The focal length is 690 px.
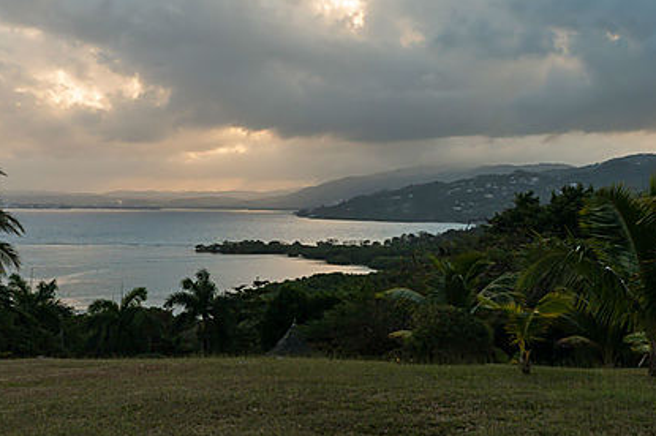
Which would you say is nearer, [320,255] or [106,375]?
[106,375]

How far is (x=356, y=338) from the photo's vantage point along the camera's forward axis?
1780cm

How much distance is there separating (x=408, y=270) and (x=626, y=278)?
73.4 feet

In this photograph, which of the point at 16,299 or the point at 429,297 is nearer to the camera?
the point at 429,297

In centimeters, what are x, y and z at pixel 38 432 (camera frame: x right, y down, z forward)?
(-245, 184, 645)

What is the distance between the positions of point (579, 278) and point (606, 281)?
475mm

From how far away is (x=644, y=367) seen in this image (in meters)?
12.4

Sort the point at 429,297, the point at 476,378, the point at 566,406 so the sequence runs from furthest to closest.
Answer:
the point at 429,297 > the point at 476,378 > the point at 566,406

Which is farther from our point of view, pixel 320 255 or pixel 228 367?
pixel 320 255

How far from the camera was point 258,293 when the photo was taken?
31.8 m

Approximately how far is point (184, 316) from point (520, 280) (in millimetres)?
20030

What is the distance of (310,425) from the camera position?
21.3 ft

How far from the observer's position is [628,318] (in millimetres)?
9859

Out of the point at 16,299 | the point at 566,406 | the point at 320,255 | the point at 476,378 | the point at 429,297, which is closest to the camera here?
the point at 566,406

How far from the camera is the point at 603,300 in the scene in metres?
9.84

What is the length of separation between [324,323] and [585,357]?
22.8ft

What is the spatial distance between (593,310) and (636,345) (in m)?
3.71

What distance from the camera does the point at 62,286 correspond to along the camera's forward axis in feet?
127

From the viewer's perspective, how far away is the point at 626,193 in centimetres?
941

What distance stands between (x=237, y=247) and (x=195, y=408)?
72.5m

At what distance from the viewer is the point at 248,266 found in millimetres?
60873

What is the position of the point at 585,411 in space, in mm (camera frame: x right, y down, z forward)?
(2607, 1949, 6779)

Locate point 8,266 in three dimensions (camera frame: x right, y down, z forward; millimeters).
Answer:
(-8194, 1235, 19451)
